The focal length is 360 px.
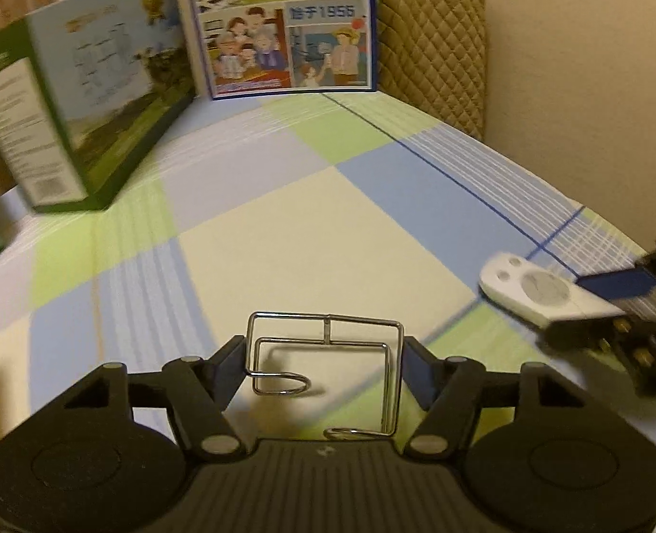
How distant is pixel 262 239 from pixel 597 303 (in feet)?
0.74

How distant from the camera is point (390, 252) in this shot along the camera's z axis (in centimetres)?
23.6

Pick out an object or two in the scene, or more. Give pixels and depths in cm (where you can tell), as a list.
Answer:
- bent chrome wire holder (363, 320)
- white remote (540, 293): 17.7 cm
- checked sheet (334, 190): 28.3 cm

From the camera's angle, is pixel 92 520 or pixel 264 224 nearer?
pixel 92 520

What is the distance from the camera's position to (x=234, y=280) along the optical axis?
22.7cm

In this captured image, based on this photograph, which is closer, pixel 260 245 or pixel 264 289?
pixel 264 289

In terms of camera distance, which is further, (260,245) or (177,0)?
(177,0)

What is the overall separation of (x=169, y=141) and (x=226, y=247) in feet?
0.69

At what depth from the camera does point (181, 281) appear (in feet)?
0.75

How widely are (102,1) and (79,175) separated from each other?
6.87 inches

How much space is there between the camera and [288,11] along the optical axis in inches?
13.46

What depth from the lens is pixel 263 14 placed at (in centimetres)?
34.5

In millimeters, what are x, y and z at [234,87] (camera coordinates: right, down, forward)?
(-125, -237, 421)

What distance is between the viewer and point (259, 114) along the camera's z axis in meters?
0.39

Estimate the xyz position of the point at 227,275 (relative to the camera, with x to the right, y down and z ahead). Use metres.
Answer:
(-0.066, 0.006, 0.230)

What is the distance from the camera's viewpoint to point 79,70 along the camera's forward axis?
0.717 feet

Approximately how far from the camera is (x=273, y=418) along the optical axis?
0.547ft

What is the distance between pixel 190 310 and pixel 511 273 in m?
0.20
